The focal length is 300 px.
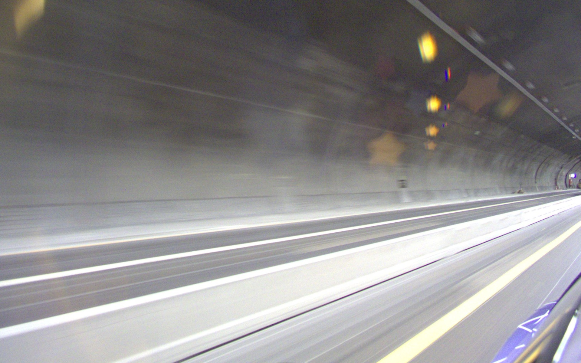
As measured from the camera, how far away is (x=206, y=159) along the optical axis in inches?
412

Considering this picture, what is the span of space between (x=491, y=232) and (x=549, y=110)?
1050 inches

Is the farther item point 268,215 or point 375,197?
point 375,197

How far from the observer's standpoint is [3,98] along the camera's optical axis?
22.7ft

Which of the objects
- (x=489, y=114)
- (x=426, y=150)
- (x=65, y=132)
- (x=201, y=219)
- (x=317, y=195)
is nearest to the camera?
(x=65, y=132)

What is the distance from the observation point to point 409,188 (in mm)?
19493

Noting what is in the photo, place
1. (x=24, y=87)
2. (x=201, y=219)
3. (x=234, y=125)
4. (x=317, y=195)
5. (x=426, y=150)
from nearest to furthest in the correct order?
(x=24, y=87)
(x=201, y=219)
(x=234, y=125)
(x=317, y=195)
(x=426, y=150)

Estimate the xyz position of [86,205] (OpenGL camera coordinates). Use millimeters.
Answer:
(-5403, -720, -8102)

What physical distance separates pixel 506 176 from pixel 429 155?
64.3 feet

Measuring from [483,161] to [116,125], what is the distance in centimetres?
3042

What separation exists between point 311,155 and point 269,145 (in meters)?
2.44

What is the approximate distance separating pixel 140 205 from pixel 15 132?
3.33 m

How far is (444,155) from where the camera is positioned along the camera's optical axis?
2239 centimetres

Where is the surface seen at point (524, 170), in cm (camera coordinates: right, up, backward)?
(3072, 94, -3874)

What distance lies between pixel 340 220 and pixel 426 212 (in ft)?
17.5

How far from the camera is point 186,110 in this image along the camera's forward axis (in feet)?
31.5

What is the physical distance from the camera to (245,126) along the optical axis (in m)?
11.2

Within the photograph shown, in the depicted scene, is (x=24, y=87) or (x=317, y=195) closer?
(x=24, y=87)

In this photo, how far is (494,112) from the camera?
875 inches

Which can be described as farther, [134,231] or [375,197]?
[375,197]

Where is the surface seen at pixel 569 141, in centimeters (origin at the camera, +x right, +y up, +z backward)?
(3940, 493, -4179)

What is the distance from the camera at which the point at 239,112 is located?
35.3ft

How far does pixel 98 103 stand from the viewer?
8.09 meters
